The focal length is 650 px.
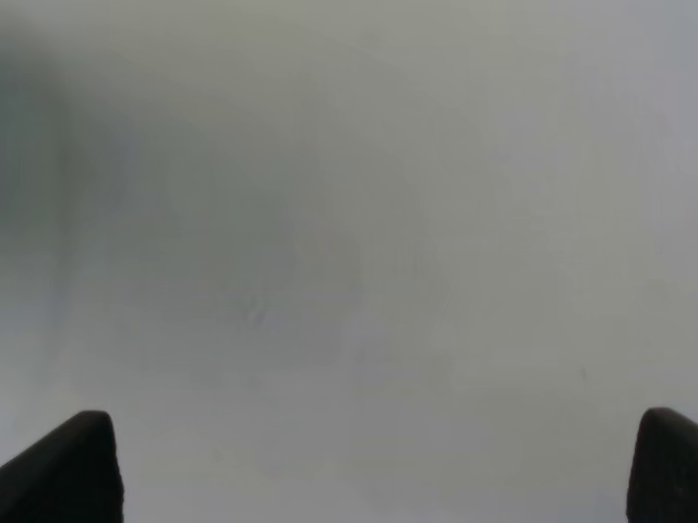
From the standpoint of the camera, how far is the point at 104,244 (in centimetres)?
23.5

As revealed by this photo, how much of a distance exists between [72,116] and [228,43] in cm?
6.1

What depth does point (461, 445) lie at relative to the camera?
0.775 feet

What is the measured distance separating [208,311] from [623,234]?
15.1 centimetres

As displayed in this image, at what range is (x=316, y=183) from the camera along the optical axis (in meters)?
0.237

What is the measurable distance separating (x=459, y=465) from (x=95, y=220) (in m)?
0.157

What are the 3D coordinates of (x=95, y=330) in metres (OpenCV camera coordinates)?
(-0.089, 0.023, 0.235)

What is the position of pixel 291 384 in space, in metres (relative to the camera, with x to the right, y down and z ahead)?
(-0.020, 0.042, 0.236)

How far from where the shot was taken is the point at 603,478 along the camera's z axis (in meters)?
0.236

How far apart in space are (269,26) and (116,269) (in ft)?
0.338

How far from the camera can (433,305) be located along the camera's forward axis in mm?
237

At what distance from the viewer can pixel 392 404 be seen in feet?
0.773

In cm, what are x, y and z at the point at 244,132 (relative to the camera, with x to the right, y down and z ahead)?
(-3.7, -4.8, 23.7)

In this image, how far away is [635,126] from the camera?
239mm

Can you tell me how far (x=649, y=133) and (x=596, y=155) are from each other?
21mm

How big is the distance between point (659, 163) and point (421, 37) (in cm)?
9.7

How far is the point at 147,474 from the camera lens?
0.234 meters

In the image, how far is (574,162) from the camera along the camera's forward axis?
0.239m
